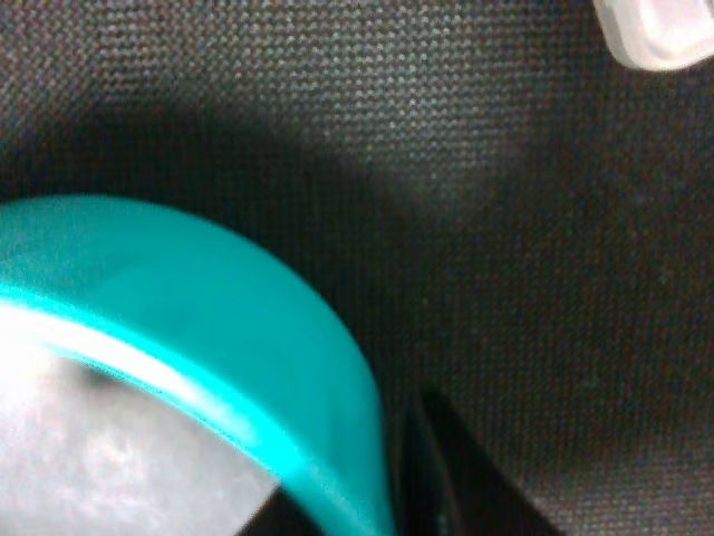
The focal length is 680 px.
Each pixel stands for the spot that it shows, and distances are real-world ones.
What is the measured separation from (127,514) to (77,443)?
0.018 metres

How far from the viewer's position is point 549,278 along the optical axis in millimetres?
132

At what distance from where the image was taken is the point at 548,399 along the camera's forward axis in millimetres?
139

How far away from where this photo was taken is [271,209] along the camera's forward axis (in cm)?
12.6

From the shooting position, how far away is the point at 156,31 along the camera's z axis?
118 mm

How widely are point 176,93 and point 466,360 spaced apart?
7.5cm

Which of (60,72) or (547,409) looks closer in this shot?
(60,72)

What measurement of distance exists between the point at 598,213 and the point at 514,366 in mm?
34

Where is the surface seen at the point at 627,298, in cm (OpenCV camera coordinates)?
(5.3, 0.7, 13.4)

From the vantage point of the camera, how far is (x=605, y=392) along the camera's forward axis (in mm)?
139

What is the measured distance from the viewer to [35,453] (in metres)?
0.135

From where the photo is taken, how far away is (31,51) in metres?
0.118

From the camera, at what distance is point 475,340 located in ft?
0.443

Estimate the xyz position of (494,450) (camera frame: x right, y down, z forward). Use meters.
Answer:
(0.029, 0.039, 0.142)

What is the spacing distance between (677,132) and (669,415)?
0.058 meters

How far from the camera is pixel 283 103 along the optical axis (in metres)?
0.122

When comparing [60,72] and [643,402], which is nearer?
[60,72]

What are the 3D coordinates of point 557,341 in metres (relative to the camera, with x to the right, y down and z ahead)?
(0.040, 0.015, 0.136)

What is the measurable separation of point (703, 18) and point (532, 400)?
0.076 meters

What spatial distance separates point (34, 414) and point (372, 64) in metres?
0.092
